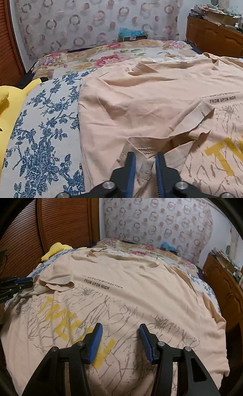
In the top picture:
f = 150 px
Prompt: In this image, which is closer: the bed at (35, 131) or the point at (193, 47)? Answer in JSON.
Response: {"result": "bed at (35, 131)"}

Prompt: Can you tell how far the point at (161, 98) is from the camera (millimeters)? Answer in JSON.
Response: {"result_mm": 214}

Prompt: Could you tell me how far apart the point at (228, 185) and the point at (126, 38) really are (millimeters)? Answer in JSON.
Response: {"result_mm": 1832}

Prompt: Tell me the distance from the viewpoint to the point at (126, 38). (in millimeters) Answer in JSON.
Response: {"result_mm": 1739}

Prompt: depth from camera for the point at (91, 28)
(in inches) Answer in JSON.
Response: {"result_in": 68.7}

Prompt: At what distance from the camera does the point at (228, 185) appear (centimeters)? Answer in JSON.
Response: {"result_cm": 10.1}

